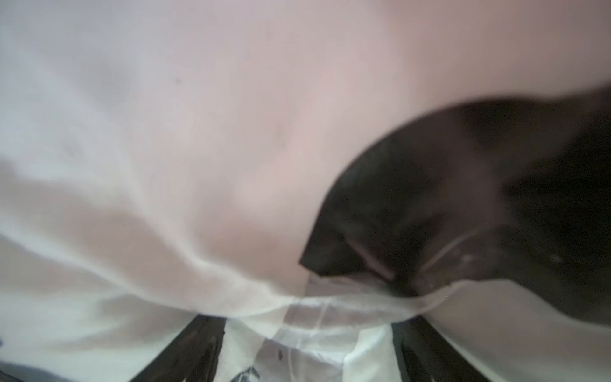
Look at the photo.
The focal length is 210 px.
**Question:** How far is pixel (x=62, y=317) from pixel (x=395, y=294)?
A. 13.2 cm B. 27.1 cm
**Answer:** A.

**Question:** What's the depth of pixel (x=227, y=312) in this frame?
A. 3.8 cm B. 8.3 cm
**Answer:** B.

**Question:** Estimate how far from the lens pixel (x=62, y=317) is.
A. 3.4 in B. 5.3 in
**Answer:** A.

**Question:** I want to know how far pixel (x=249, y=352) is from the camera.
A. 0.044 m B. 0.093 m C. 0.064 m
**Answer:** B.

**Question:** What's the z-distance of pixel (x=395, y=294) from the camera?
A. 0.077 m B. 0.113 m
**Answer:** A.

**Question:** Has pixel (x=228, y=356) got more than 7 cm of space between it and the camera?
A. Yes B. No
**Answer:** A.

